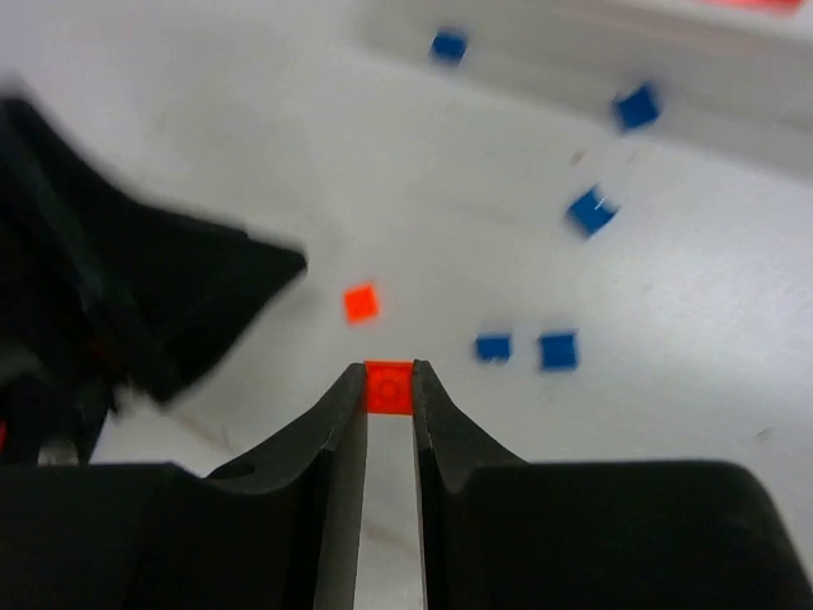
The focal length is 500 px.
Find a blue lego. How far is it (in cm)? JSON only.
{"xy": [637, 111], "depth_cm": 22.8}
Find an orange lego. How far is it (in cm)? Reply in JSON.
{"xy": [388, 380], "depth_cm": 13.4}
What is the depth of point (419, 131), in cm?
26.3
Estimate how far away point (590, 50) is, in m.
0.22
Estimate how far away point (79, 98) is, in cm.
33.6
